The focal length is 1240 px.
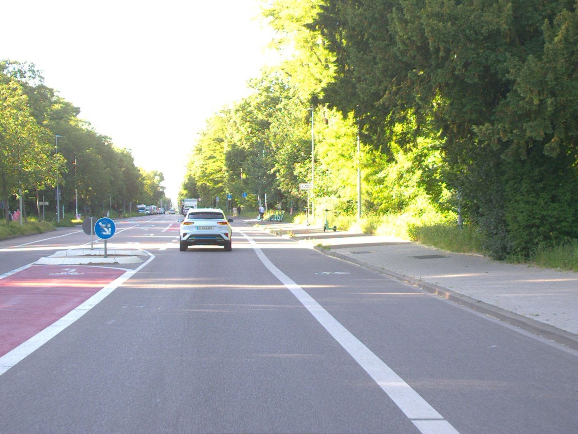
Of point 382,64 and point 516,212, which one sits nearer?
point 382,64

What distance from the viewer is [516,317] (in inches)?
640

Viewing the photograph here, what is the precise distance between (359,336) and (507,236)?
14.8m

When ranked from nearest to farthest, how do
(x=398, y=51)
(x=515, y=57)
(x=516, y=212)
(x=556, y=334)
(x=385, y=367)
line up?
(x=385, y=367) < (x=556, y=334) < (x=515, y=57) < (x=398, y=51) < (x=516, y=212)

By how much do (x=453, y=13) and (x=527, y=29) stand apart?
70.0 inches

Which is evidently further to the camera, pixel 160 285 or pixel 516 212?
pixel 516 212

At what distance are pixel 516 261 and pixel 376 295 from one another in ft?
26.4

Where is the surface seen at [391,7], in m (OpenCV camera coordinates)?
(2.12, -4.33, 25.76)

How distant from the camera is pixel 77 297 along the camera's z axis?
20.4 meters

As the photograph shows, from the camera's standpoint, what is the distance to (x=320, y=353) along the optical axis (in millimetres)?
12723

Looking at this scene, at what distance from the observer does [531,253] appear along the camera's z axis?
91.0 feet

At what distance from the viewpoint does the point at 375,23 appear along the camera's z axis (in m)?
26.1

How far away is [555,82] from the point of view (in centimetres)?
2353

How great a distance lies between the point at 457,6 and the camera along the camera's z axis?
25.8 metres

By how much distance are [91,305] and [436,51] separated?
998cm

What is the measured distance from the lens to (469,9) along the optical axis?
24333 millimetres

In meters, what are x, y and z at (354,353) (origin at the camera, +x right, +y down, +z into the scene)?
(0.67, 1.39, 12.67)

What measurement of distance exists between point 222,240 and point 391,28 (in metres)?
17.2

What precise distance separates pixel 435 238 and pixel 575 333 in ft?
90.5

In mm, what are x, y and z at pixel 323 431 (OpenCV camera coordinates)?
(234, 1433, 8335)

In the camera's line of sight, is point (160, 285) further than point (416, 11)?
No

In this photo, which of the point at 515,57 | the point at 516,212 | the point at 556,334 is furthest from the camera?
the point at 516,212

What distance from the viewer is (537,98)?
23709mm
